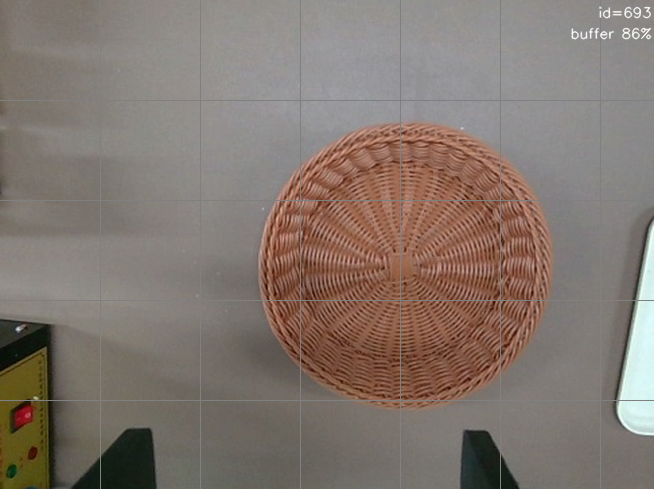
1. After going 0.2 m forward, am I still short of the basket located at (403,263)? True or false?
true
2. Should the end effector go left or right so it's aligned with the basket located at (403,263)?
right
